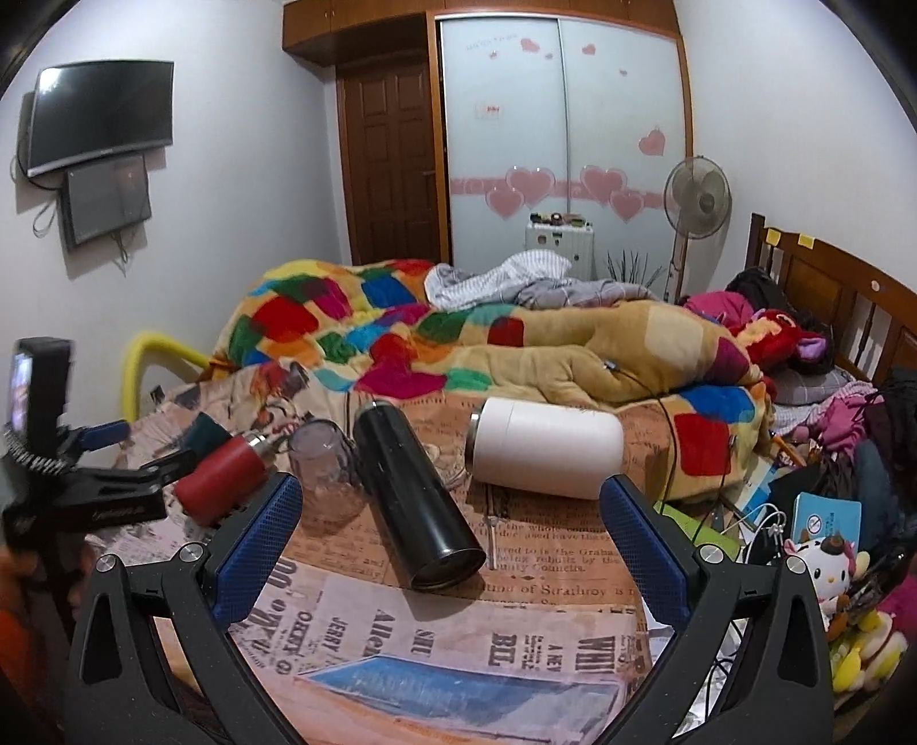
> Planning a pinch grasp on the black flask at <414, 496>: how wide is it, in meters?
about 0.061 m
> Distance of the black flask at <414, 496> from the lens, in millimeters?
about 272 mm
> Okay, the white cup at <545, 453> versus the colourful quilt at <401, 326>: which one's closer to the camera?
the white cup
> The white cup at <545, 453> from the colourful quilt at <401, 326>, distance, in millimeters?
about 615 mm
